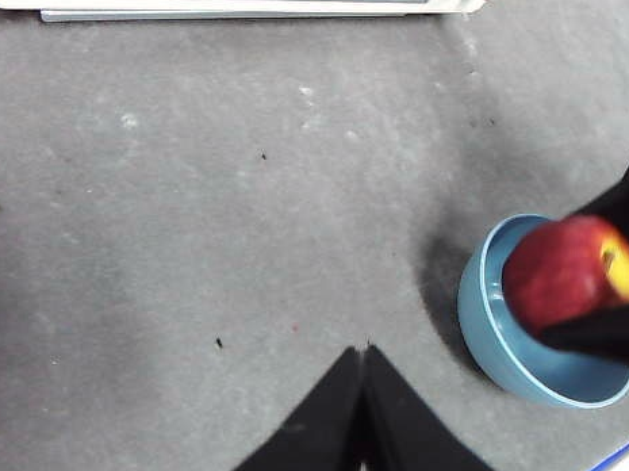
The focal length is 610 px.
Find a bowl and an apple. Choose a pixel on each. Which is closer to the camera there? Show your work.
Bowl: at (598, 383), depth ≈ 37.1 cm
Apple: at (574, 267), depth ≈ 33.0 cm
Depths: 33.0 < 37.1
Closer to the camera: apple
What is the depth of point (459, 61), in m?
0.533
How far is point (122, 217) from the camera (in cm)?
32.5
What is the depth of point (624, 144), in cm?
60.0
